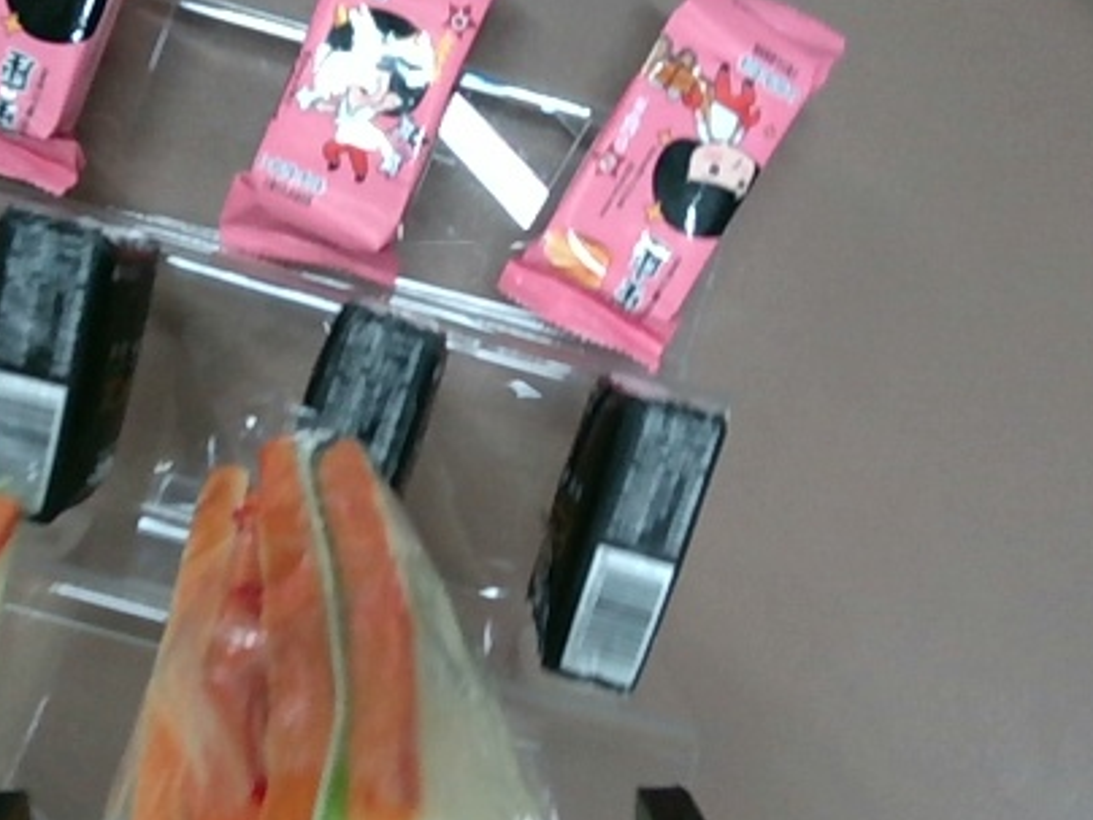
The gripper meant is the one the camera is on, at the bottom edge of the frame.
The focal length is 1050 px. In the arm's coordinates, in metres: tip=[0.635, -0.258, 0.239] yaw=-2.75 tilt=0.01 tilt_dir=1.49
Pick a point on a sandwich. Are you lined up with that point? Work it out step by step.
Sandwich: at (334, 742)
Going straight down, the gripper lands at: (344, 800)
Offset right in the image ~ -0.001 m
Offset up in the image ~ 0.010 m
Image right, in the arm's axes = (cos(yaw), sin(yaw)) = (cos(-2.75), sin(-2.75)) = (-0.924, -0.382)
Image up, in the arm's axes = (-sin(yaw), cos(yaw)) = (0.382, -0.924)
Move = offset right * image right + offset up * image up = -0.001 * (-0.924, -0.382) + 0.010 * (0.382, -0.924) = (0.005, -0.009) m
Target = tip + move = (0.635, -0.258) + (0.005, -0.009) = (0.640, -0.267) m
Distance to move = sqrt(0.005**2 + (-0.009)**2) = 0.010 m
Lined up (within 0.02 m)? 0.010 < 0.02, so yes
